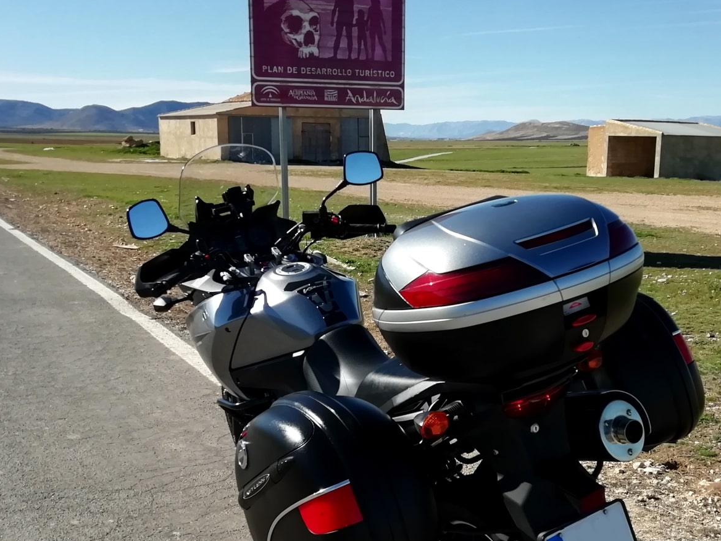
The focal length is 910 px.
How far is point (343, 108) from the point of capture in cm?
1242

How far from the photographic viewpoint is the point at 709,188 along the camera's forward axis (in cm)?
2869

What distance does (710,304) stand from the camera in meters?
8.58

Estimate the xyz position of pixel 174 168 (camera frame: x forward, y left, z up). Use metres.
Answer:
(42.29, 8.45, 4.59)

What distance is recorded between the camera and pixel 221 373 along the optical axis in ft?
11.9

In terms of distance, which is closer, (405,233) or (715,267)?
(405,233)

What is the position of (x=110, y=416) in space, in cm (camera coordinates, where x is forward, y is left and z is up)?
(564, 154, -90)

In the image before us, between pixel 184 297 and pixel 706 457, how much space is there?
2.75m

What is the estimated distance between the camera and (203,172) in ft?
14.8

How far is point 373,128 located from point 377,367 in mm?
10086

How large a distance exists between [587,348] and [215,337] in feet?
5.63

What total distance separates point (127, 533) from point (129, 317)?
4.66 metres

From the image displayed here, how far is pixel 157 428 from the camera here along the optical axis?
540 centimetres

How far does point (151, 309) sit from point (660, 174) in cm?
3122

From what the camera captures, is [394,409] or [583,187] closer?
[394,409]

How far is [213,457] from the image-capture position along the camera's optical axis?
193 inches

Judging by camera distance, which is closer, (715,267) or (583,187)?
(715,267)

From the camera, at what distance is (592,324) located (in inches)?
93.1

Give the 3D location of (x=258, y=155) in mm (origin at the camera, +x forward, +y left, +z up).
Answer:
(4792, 526, 593)

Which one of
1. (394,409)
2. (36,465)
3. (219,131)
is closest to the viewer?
(394,409)

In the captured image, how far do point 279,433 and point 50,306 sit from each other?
281 inches

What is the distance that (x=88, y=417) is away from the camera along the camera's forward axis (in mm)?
5651

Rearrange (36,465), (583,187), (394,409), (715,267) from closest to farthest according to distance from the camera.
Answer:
(394,409)
(36,465)
(715,267)
(583,187)
